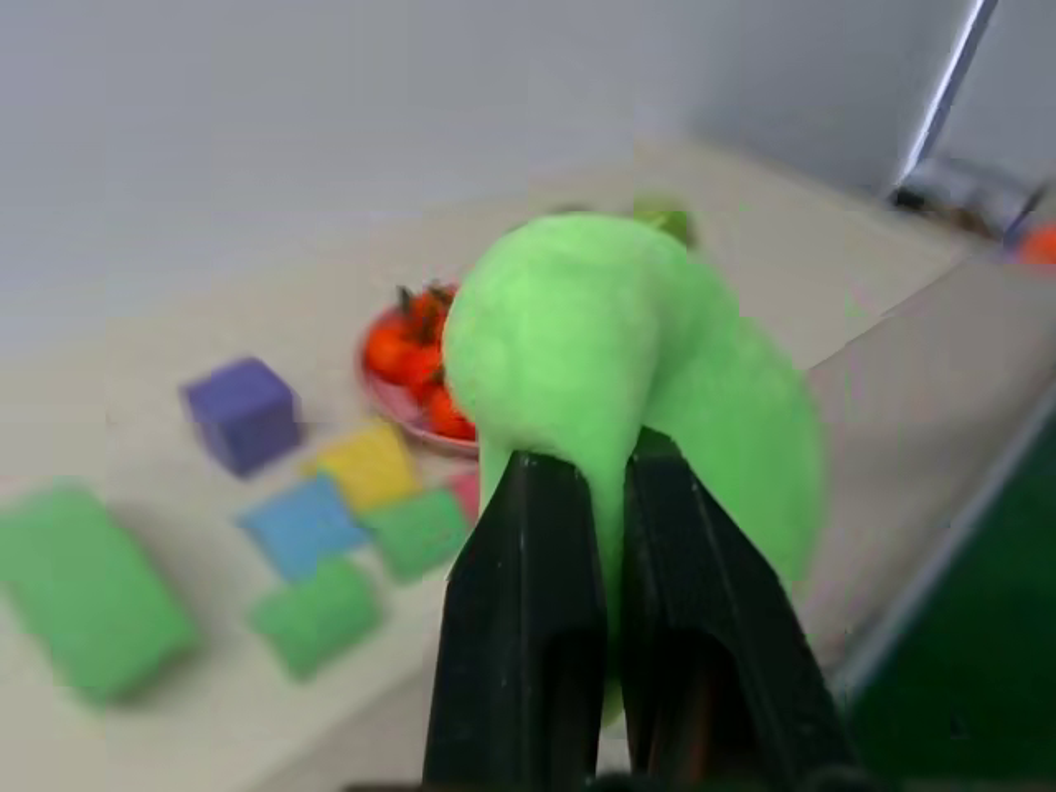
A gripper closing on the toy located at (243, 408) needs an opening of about 58 millimetres.
